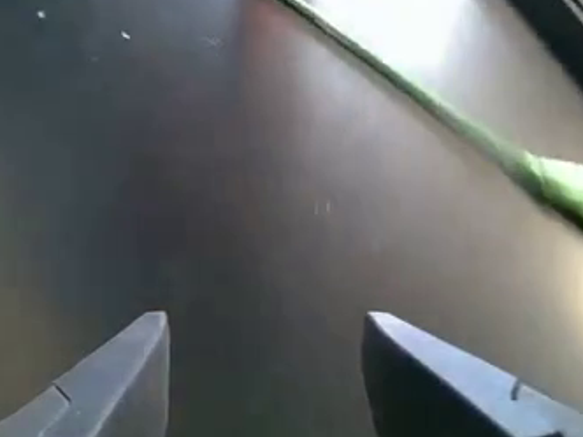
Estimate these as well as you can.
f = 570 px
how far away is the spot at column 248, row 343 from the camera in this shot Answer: Looks like 24.1 cm.
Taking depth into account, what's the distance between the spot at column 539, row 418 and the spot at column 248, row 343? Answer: Best guess: 18.1 cm.
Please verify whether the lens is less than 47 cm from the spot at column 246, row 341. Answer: yes
